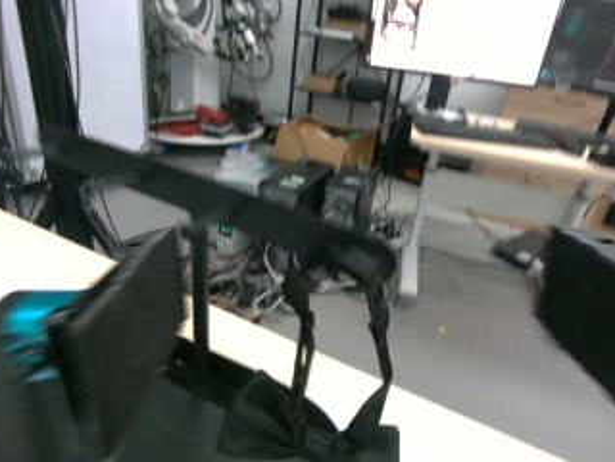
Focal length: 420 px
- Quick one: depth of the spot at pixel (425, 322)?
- 4.9 feet
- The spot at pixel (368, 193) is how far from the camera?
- 5.9 feet
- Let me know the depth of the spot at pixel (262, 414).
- 1.0 feet
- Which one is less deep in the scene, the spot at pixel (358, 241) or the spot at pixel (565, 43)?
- the spot at pixel (358, 241)
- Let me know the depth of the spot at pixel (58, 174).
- 4.3 feet
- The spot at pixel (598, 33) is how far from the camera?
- 4.4 feet
